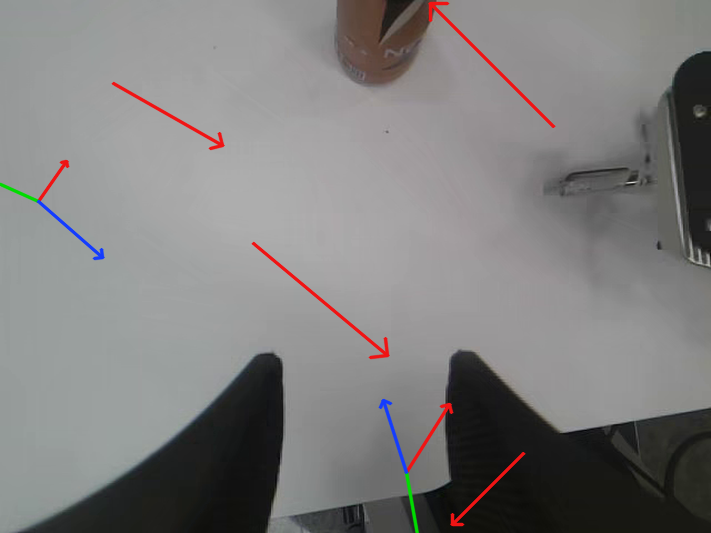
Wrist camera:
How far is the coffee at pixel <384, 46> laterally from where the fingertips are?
About 1.2cm right.
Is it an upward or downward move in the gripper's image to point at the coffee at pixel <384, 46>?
It has to go up to point at the coffee at pixel <384, 46>.
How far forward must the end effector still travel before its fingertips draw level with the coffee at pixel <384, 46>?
That'd be 23.5cm.
